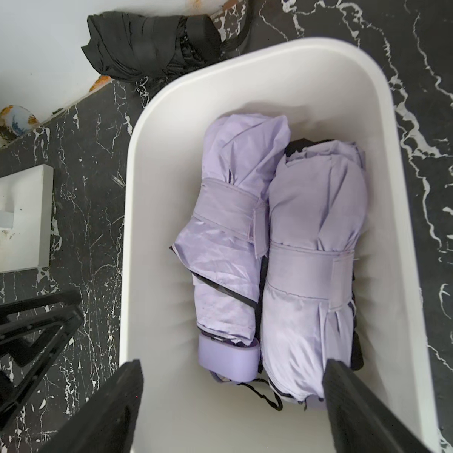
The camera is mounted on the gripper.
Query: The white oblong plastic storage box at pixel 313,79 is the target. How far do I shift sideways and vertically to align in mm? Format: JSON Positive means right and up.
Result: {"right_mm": 51, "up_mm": 96}
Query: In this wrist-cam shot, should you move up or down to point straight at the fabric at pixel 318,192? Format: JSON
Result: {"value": "up"}
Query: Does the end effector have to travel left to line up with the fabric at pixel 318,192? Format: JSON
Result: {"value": false}
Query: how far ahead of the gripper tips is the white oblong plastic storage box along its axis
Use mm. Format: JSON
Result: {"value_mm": 127}
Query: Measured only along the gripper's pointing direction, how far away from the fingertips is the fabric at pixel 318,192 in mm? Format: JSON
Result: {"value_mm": 79}
